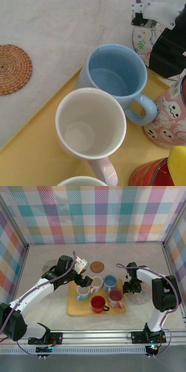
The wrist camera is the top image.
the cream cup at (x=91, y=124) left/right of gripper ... right
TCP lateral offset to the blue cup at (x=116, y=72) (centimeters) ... 7 to the right
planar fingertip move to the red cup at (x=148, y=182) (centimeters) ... 8 to the right, 11 down
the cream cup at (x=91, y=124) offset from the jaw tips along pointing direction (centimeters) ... 17
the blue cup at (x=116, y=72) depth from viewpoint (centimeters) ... 34
